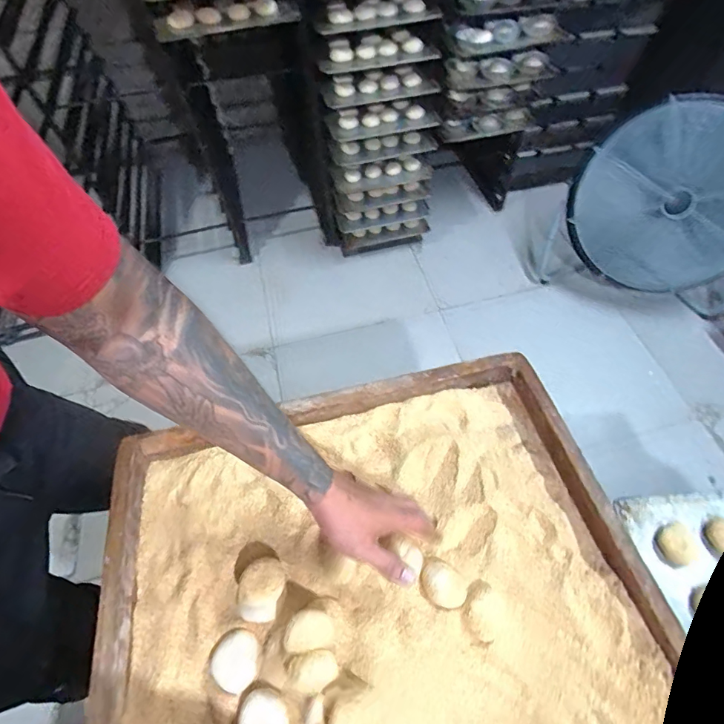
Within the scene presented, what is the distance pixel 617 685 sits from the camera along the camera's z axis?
0.444 meters

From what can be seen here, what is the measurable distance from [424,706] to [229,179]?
73.95 inches

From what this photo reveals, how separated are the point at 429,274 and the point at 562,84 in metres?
0.689

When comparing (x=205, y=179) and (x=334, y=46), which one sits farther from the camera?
(x=205, y=179)

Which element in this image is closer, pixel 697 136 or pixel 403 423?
pixel 403 423

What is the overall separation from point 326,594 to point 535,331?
1181mm

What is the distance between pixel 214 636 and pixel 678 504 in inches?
24.93

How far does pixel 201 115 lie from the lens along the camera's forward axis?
5.664 ft

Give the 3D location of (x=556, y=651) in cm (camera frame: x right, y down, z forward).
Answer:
(21.0, 31.2, 46.3)

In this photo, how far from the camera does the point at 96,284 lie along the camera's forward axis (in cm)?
29.0

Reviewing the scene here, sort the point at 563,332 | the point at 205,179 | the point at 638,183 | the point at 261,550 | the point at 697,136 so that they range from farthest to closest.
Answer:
the point at 205,179, the point at 563,332, the point at 638,183, the point at 697,136, the point at 261,550

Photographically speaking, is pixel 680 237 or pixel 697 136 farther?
pixel 680 237

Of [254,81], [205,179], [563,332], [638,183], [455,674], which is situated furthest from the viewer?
[205,179]

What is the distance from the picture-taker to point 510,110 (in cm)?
127.6

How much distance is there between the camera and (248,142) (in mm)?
2038

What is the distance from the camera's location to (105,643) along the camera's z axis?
1.489 feet

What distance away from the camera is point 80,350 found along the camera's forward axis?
32.6 centimetres

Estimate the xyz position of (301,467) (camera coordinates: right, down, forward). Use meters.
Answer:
(-0.057, 0.100, 0.408)

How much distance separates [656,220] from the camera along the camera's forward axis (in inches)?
47.77

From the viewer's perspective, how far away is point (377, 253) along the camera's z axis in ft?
5.379

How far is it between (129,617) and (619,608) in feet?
1.775

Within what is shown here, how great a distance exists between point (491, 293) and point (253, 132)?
4.522 ft

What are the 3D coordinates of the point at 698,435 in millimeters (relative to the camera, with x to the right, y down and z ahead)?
(875, 190, 1119)
